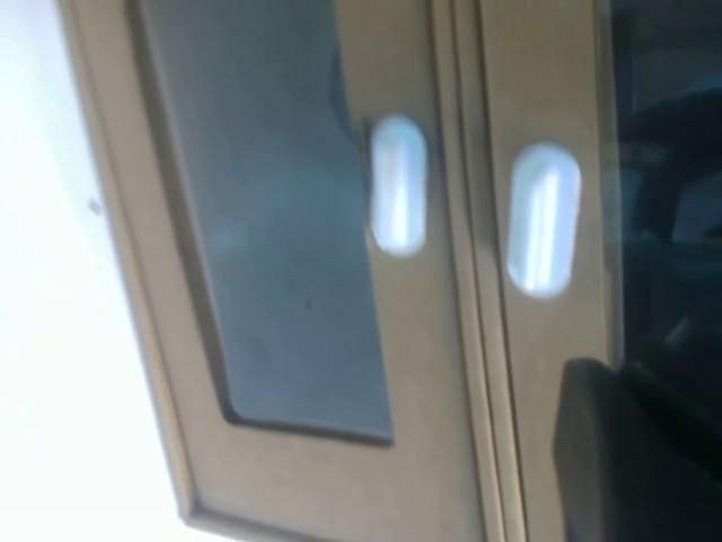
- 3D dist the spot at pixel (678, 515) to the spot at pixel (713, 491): 0.9 centimetres
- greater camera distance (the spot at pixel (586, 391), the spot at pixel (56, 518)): The spot at pixel (56, 518)
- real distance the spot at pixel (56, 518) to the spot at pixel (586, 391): 21.5 centimetres
